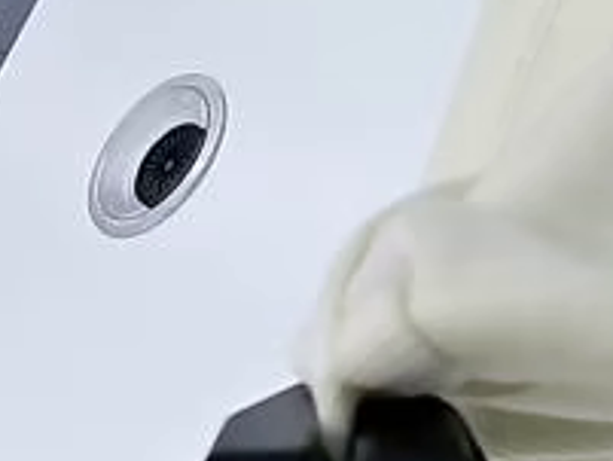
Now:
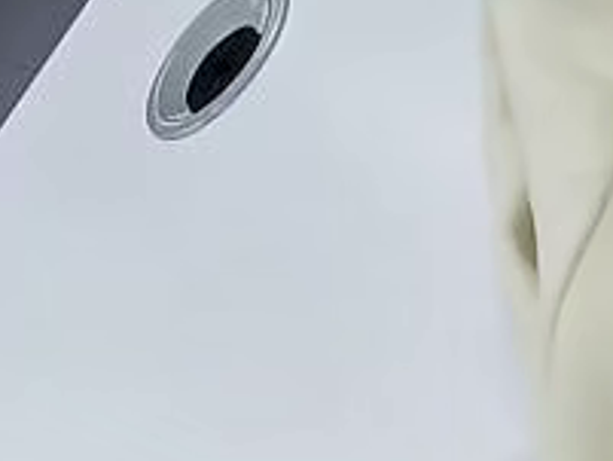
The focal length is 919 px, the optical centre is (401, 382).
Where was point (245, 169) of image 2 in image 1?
[231, 252]
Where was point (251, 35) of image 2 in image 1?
[193, 130]
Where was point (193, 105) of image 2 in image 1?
[147, 200]
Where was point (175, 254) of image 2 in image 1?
[175, 342]
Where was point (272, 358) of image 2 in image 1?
hidden
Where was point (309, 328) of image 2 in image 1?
hidden
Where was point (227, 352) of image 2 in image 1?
hidden
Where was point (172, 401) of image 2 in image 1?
out of view
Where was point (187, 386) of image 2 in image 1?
out of view
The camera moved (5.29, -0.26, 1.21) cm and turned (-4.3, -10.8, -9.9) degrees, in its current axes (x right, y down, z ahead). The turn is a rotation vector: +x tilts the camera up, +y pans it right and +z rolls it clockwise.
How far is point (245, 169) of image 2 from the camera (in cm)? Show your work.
Same point in image 1: (231, 252)
Lens distortion: small
Without the rotation = (231, 252) rotated by (4.3, 10.8, 9.9) degrees = (435, 171)
Disparity in x = 435 - 245 = 190 px
Pixels from centre = 435 - 401 = 34 px
Depth = (focal length * move right - pixels from centre * move ahead) / disparity = (919 * 5.29 - 34 * 1.21) / 190 = (4861.51 - 41.14) / 190 = 4820.37 / 190 = 25.4 cm
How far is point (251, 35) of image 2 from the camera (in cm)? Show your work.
Same point in image 1: (193, 130)
Lens distortion: small
Without the rotation = (193, 130) rotated by (4.3, 10.8, 9.9) degrees = (418, 43)
Disparity in x = 418 - 251 = 167 px
Pixels from centre = 418 - 401 = 17 px
Depth = (focal length * move right - pixels from centre * move ahead) / disparity = (919 * 5.29 - 17 * 1.21) / 167 = (4861.51 - 20.57) / 167 = 4840.94 / 167 = 29.0 cm
